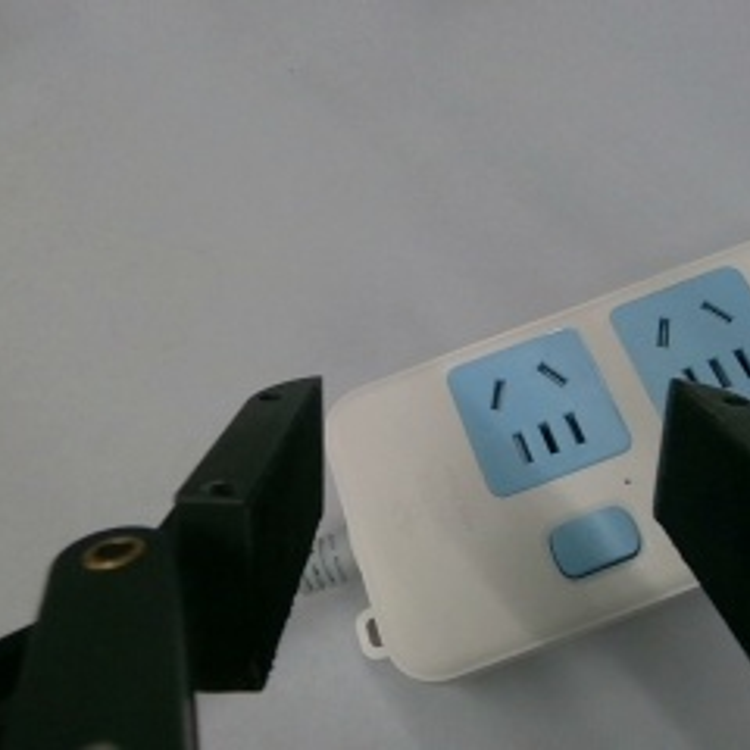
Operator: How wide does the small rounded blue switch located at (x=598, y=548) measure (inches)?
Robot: 0.5 inches
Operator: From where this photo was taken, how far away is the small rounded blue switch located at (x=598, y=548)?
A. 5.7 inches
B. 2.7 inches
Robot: A
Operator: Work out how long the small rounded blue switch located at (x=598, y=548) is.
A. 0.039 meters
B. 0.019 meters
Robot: B
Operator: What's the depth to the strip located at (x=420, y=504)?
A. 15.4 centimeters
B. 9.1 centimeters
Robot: A
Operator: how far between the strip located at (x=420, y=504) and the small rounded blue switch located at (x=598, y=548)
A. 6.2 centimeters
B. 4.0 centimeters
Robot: B
